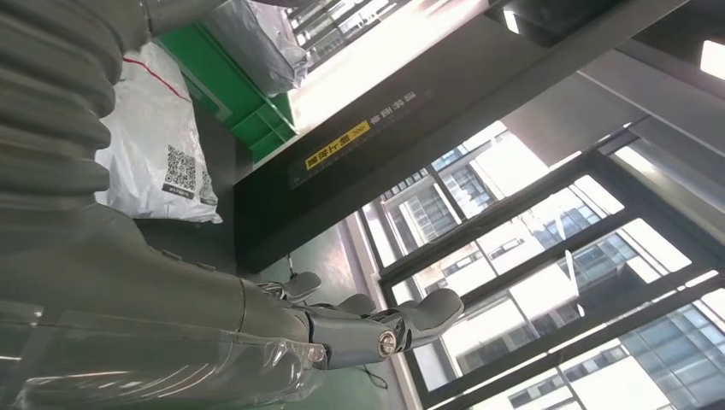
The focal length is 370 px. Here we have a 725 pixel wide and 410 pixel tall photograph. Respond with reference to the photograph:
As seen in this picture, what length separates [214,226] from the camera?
434mm

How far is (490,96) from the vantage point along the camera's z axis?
0.365 m
